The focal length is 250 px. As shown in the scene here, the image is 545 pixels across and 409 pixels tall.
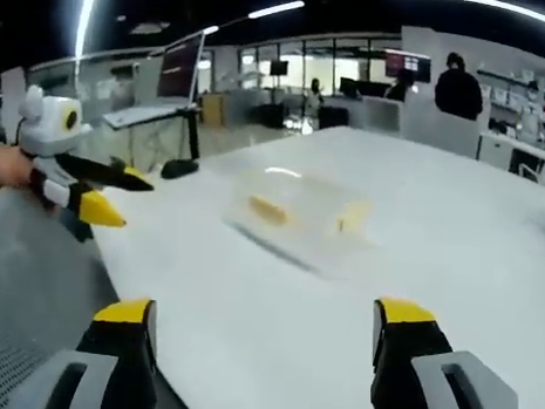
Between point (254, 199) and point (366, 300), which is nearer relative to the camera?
point (366, 300)

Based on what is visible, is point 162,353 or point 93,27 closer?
point 162,353

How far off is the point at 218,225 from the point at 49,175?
0.27m

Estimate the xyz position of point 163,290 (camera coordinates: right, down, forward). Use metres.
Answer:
(-0.128, 0.105, 0.264)

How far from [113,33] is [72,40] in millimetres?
946

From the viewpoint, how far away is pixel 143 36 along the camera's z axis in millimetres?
3890

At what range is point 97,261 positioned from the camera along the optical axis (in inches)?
11.28

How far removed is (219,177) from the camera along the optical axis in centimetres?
57.9

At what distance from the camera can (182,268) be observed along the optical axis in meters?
0.30

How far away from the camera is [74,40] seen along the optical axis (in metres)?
2.88

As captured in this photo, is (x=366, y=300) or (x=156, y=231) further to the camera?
(x=156, y=231)

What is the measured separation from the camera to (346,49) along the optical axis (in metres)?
4.49

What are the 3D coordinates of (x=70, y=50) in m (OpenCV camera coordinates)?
(-4.170, -3.091, 3.078)

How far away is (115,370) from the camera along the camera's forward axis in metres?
0.05

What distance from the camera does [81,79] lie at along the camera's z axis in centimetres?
350.2

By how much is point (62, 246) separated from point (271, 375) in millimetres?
336

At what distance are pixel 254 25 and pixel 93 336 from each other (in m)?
6.14
